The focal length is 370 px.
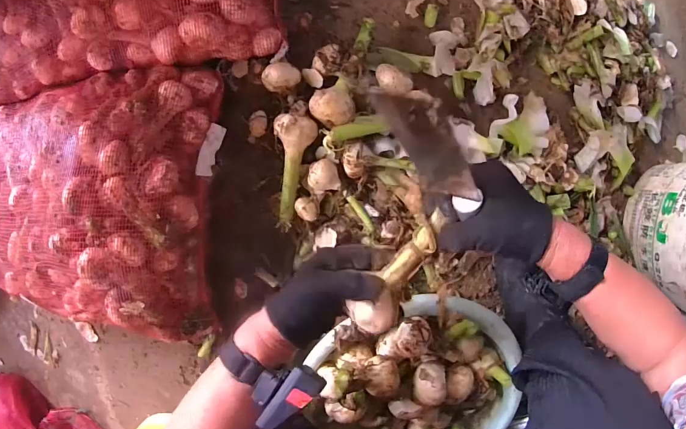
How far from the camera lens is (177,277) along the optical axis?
1.539 feet

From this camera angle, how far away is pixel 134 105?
396mm

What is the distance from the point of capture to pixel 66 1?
0.350 metres

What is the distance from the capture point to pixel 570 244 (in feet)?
0.871

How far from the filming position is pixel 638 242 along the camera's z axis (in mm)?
449

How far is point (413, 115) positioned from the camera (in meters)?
0.211

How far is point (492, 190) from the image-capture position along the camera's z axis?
0.273 m

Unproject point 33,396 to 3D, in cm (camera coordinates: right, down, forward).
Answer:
(-78.6, 50.4, 62.9)

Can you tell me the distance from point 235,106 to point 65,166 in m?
0.270

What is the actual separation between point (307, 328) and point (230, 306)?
0.905ft

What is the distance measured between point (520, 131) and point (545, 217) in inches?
9.99

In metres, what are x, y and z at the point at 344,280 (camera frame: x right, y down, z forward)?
(0.002, 0.052, 0.292)

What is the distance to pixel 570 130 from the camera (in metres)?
0.502

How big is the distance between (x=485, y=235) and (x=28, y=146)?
22.90 inches

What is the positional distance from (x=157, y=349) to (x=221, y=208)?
0.304m

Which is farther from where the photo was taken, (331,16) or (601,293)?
(331,16)

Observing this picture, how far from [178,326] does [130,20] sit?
43.4 cm

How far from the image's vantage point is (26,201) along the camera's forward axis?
0.384m

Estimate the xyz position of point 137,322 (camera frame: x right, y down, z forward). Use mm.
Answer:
(-306, 170, 485)
